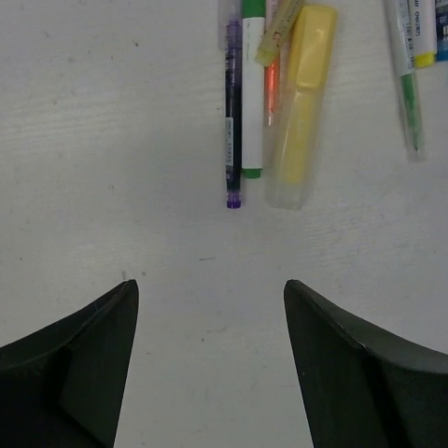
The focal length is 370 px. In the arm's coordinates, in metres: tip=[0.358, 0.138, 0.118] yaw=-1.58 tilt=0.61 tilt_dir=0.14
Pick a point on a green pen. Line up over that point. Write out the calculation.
Green pen: pixel (408, 93)
Spot straight below the gripper: (229, 214)
Offset right in the image ≈ 0.106 m
Offset up in the image ≈ 0.077 m
Image right, in the arm's axes = (cos(yaw), sin(yaw)) = (cos(-1.58), sin(-1.58)) = (-0.009, -1.000)
Image up, in the arm's axes = (-sin(yaw), cos(yaw)) = (1.000, -0.009)
Move = offset right · image right + offset up · image up = 0.106 · (-0.009, -1.000) + 0.077 · (1.000, -0.009) = (0.076, -0.107) m
Goal = tip + move = (0.358, 0.138) + (0.076, -0.107) = (0.434, 0.031) m
Length of the move = √(0.076² + (-0.107)²) = 0.131 m
Lined up before moving (within 0.02 m)? 0.131 ≥ 0.02, so no
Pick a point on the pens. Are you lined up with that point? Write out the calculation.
Pens: pixel (301, 103)
Spot straight below the gripper: (229, 214)
Offset right in the image ≈ 0.042 m
Offset up in the image ≈ 0.071 m
Image right, in the arm's axes = (cos(yaw), sin(yaw)) = (cos(-1.58), sin(-1.58)) = (-0.009, -1.000)
Image up, in the arm's axes = (-sin(yaw), cos(yaw)) = (1.000, -0.009)
Move = offset right · image right + offset up · image up = 0.042 · (-0.009, -1.000) + 0.071 · (1.000, -0.009) = (0.071, -0.043) m
Goal = tip + move = (0.358, 0.138) + (0.071, -0.043) = (0.429, 0.095) m
Length of the move = √(0.071² + (-0.043)²) = 0.083 m
Lined up (within 0.02 m)? 0.083 ≥ 0.02, so no
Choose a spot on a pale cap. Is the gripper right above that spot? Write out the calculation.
Pale cap: pixel (287, 182)
Spot straight below the gripper: (229, 214)
Offset right in the image ≈ 0.037 m
Offset up in the image ≈ 0.022 m
Image right, in the arm's axes = (cos(yaw), sin(yaw)) = (cos(-1.58), sin(-1.58)) = (-0.009, -1.000)
Image up, in the arm's axes = (-sin(yaw), cos(yaw)) = (1.000, -0.009)
Move = offset right · image right + offset up · image up = 0.037 · (-0.009, -1.000) + 0.022 · (1.000, -0.009) = (0.022, -0.037) m
Goal = tip + move = (0.358, 0.138) + (0.022, -0.037) = (0.380, 0.101) m
Length of the move = √(0.022² + (-0.037)²) = 0.043 m
Lined up (within 0.02 m)? 0.043 ≥ 0.02, so no
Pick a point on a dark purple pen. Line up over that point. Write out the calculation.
Dark purple pen: pixel (232, 112)
Spot straight below the gripper: (229, 214)
Offset right in the image ≈ 0.001 m
Offset up in the image ≈ 0.067 m
Image right, in the arm's axes = (cos(yaw), sin(yaw)) = (cos(-1.58), sin(-1.58)) = (-0.009, -1.000)
Image up, in the arm's axes = (-sin(yaw), cos(yaw)) = (1.000, -0.009)
Move = offset right · image right + offset up · image up = 0.001 · (-0.009, -1.000) + 0.067 · (1.000, -0.009) = (0.067, -0.002) m
Goal = tip + move = (0.358, 0.138) + (0.067, -0.002) = (0.425, 0.136) m
Length of the move = √(0.067² + (-0.002)²) = 0.067 m
Lined up before moving (within 0.02 m)? 0.067 ≥ 0.02, so no
